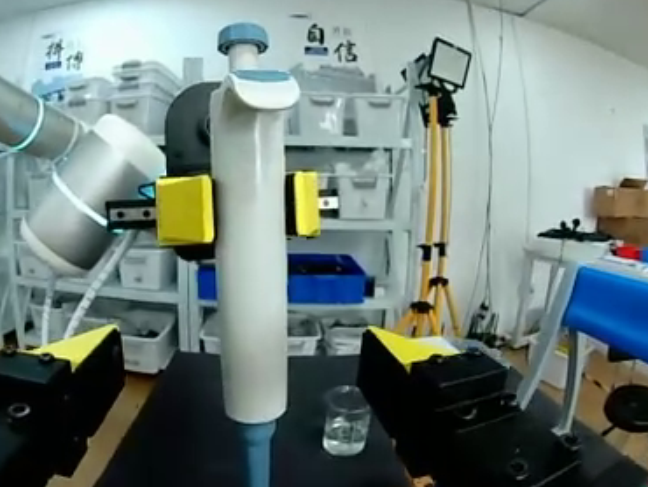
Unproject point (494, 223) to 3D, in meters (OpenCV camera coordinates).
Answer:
(1.313, -0.117, 2.606)

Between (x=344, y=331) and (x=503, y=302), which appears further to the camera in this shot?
(x=503, y=302)

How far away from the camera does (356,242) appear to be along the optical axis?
244.4cm

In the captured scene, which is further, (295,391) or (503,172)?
(503,172)

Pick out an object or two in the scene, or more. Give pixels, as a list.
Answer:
- beaker (345,419)

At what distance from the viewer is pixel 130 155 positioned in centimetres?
31.4

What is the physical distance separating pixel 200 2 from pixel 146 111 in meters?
1.11

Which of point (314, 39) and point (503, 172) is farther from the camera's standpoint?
point (503, 172)

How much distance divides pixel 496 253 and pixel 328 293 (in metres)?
1.54

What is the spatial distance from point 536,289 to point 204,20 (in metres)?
3.28

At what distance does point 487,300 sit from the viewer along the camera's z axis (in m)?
2.62

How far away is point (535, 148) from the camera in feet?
8.52

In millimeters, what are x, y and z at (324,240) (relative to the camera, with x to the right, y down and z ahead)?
(6, -17, 2420)

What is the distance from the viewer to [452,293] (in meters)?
2.61

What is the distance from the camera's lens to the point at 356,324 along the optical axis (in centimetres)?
237.8

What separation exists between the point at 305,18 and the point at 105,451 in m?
2.78

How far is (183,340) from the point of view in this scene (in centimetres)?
186.4

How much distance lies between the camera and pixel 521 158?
101.75 inches
